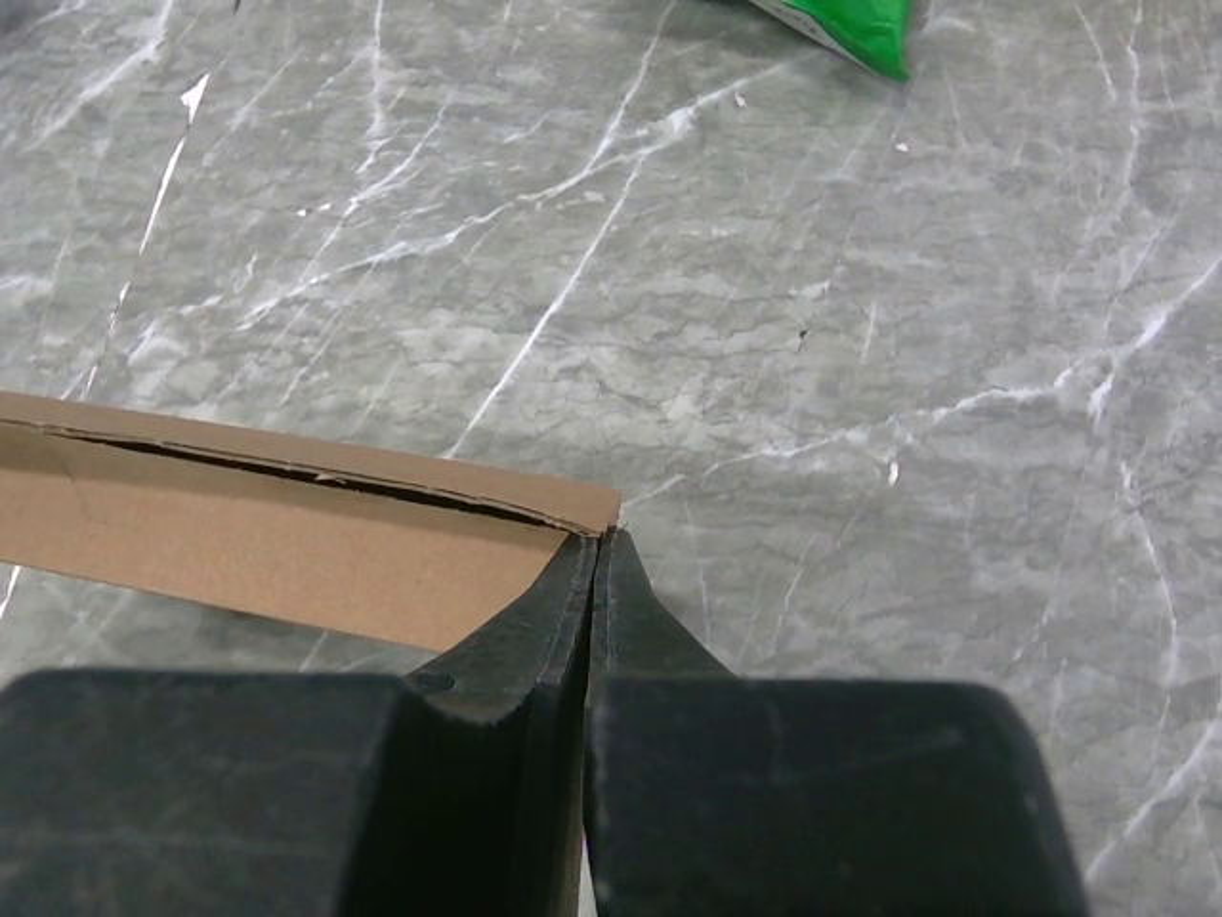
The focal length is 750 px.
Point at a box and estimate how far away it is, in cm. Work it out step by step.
Position in the image: (371, 543)
Endpoints: (281, 620), (311, 439)
Size in the image = sqrt((311 - 281)^2 + (620 - 439)^2) = 183 px
Physical size: about 4.1 cm
Distance = focal length * physical size / size in the image = 750 * 4.1 / 183 = 16.8 cm
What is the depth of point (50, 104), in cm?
35.9
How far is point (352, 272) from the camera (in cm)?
32.8
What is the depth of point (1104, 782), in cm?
26.1
